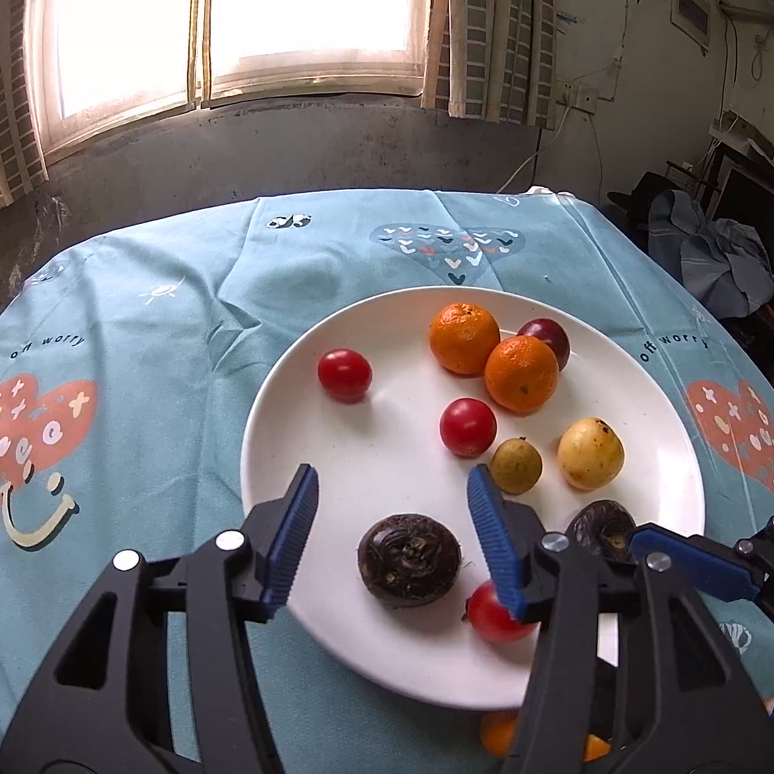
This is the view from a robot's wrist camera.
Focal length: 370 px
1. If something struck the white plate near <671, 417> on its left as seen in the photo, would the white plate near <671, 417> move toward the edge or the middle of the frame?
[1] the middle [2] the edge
[2]
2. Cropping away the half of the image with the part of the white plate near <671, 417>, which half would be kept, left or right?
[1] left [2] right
[1]
